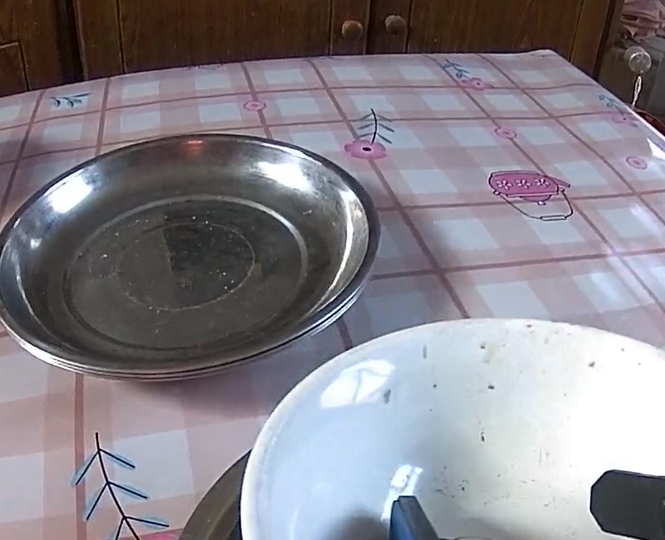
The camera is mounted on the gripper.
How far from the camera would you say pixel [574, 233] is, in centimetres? 40.1 centimetres.
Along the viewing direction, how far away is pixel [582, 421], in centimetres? 17.8 centimetres.
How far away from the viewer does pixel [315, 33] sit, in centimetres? 77.1 centimetres.
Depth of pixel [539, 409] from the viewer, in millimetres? 182 millimetres.
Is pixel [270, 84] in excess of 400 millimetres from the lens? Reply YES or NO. YES.
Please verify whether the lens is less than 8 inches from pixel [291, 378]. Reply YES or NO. NO.
